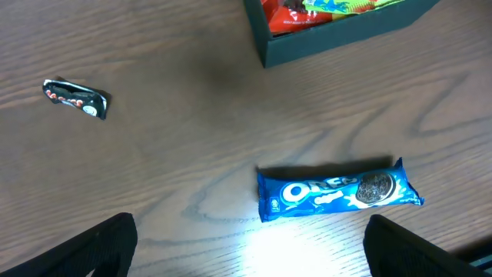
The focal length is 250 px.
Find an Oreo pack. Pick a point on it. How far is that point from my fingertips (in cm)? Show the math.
Where the fingertips would meet: pixel (245, 227), depth ≈ 9.5 cm
Oreo pack: pixel (337, 191), depth ≈ 27.3 cm
Forward = object depth − fingertip depth = 27.3 − 9.5 = 17.8 cm
Right of the fingertips ≈ 9.9 cm
Down from the fingertips ≈ 2.4 cm
Straight-line distance = √(forward² + right² + down²) = √(17.8² + 9.9² + 2.4²) = 20.5 cm
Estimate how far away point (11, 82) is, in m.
0.34
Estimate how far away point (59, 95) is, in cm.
30.6
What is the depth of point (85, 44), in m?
0.34
